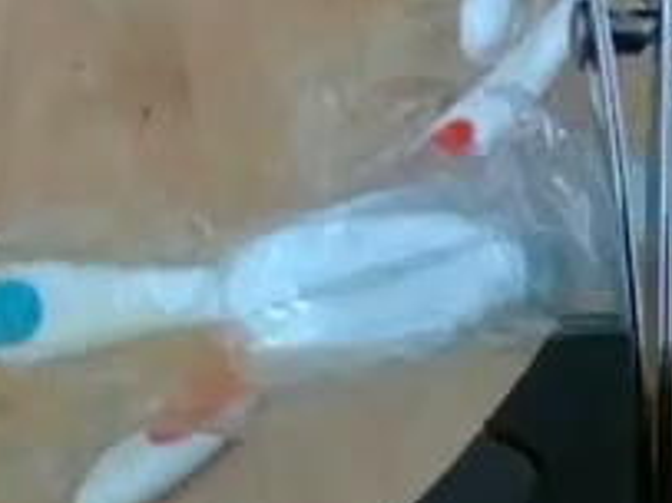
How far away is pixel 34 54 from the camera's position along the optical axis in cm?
21.9

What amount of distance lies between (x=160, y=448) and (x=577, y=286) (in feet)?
0.24

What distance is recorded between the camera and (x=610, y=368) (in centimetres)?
8.6

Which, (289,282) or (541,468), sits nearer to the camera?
(541,468)

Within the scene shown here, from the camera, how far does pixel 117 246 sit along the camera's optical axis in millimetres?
202

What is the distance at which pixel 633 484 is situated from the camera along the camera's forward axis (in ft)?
0.23

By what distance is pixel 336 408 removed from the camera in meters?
0.18

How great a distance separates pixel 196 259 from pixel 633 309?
0.356 ft

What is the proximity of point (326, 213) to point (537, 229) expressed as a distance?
0.123ft

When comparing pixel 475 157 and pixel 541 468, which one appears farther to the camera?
pixel 475 157

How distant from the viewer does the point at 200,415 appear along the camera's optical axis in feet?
0.62

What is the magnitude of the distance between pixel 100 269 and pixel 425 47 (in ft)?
0.23

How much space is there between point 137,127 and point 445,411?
3.11 inches

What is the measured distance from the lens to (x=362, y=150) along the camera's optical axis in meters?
0.19

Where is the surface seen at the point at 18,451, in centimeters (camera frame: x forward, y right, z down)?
(19.7, -5.1, 3.3)

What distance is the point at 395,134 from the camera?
193mm

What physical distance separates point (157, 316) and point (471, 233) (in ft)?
0.18

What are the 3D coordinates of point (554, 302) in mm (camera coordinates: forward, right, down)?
(174, 36, 9)

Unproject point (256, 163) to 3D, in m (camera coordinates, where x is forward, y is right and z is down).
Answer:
(0.199, -0.013, -0.016)

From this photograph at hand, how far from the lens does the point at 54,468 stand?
0.19m
